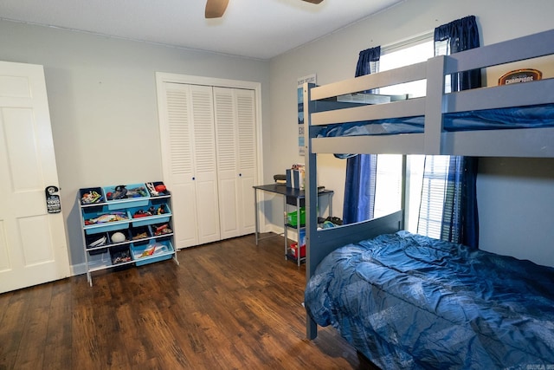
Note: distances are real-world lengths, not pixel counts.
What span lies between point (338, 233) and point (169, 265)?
2179 mm

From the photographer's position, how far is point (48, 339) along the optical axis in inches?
82.5

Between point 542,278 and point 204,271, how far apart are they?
2764mm

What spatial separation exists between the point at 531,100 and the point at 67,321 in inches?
124

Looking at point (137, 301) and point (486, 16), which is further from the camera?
point (137, 301)

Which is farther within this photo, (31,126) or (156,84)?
(156,84)

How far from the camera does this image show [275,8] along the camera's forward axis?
2.56 meters

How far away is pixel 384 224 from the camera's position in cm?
239

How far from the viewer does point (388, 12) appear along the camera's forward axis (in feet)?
8.56

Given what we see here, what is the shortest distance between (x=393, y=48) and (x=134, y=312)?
320 centimetres

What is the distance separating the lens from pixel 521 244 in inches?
78.5

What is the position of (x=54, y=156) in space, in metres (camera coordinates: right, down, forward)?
(-2.20, -0.28, 2.89)

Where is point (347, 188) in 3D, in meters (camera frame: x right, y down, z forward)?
(0.72, 0.04, 3.00)

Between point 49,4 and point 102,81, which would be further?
point 102,81

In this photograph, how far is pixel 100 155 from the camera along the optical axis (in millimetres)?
3199

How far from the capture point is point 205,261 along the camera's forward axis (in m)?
3.45

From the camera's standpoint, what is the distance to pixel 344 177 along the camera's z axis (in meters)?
3.22

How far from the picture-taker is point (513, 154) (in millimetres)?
1083

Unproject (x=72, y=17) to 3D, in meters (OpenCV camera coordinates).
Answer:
(-1.87, -1.52, 2.66)

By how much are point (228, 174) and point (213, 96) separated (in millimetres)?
1058

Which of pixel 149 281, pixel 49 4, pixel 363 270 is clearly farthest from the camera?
pixel 149 281

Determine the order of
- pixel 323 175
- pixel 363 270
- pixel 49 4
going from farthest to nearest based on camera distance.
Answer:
pixel 323 175 → pixel 49 4 → pixel 363 270

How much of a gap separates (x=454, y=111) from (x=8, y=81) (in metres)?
3.44
